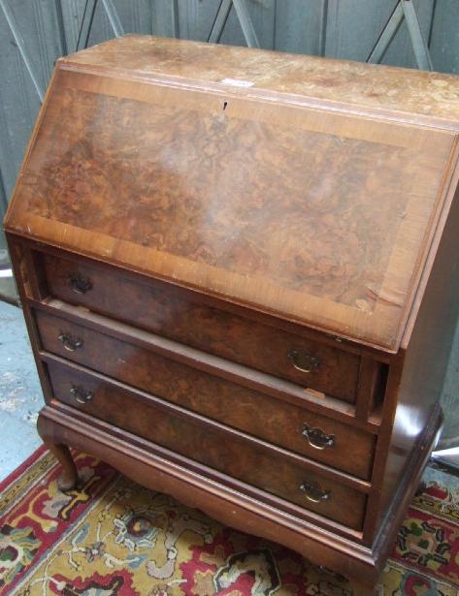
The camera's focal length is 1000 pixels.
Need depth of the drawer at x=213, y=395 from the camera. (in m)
1.9

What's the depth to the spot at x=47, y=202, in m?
1.9

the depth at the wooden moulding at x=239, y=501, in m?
2.0

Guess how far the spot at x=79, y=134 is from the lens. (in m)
1.9

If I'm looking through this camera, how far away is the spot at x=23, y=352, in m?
2.9

